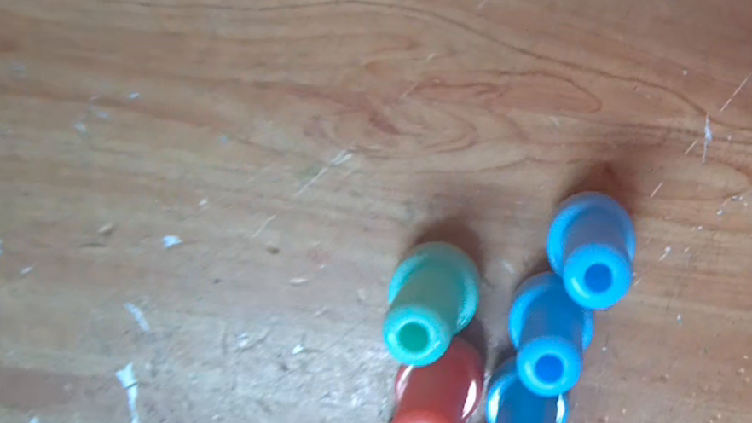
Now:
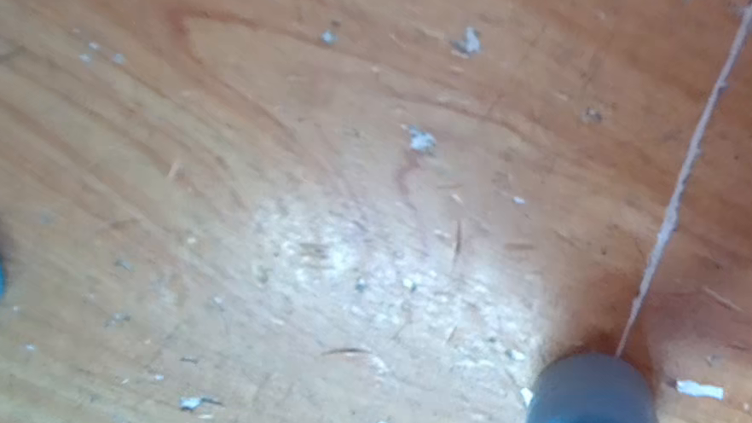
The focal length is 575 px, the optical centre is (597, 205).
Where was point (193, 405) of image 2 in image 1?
out of view
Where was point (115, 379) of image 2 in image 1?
out of view
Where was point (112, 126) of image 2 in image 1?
out of view
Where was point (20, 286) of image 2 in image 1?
out of view
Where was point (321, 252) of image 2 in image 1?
out of view
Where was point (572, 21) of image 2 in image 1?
out of view
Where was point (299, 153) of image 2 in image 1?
out of view
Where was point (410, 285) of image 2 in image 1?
out of view
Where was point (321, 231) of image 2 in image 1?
out of view
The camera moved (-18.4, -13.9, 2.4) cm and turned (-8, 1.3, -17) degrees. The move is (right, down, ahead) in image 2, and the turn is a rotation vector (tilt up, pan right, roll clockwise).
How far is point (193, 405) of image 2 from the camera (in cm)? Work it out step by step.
Same point in image 1: out of view, so can't triangulate
Depth ≈ 12.0 cm
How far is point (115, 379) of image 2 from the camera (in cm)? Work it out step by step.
Same point in image 1: out of view, so can't triangulate
Depth ≈ 11.8 cm
